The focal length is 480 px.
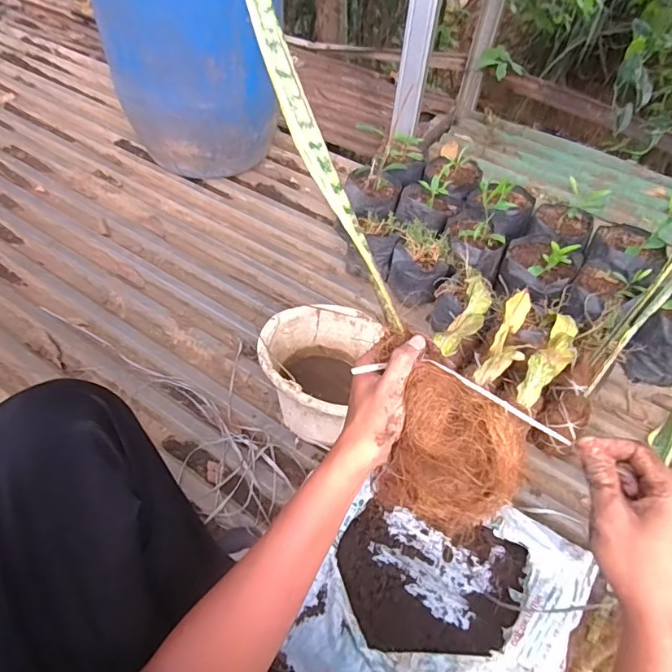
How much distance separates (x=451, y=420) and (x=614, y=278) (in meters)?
0.816

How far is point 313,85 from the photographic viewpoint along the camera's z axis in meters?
1.723

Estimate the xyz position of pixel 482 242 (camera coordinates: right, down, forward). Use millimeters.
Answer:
(329, -211, 1069)

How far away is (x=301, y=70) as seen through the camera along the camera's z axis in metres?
1.804

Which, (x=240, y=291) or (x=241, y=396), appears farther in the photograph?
(x=240, y=291)

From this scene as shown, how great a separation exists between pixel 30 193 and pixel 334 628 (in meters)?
1.294

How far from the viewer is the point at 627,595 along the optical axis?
320 millimetres

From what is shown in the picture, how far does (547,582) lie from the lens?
26.63 inches

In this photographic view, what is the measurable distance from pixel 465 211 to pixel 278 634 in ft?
3.326

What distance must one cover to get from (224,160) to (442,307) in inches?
30.28

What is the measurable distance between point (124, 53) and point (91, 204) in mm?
381

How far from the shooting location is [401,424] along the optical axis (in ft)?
1.310

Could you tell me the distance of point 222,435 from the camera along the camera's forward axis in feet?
2.758

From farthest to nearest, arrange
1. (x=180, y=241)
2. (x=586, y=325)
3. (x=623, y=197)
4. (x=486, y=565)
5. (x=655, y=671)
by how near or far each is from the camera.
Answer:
(x=623, y=197) > (x=180, y=241) > (x=586, y=325) > (x=486, y=565) > (x=655, y=671)

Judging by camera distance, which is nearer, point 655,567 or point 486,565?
point 655,567

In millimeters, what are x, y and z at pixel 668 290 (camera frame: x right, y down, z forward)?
(499, -68, 716)

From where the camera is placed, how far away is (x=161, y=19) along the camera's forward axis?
3.672ft

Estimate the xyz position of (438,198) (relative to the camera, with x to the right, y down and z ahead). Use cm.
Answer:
(25.3, -33.7, 117.1)

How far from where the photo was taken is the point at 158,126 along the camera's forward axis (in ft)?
4.113

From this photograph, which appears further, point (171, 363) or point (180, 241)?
point (180, 241)

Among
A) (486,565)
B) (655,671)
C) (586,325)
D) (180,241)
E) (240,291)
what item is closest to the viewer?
(655,671)

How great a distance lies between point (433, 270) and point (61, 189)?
102.9 cm

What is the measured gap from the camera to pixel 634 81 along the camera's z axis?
0.987 m
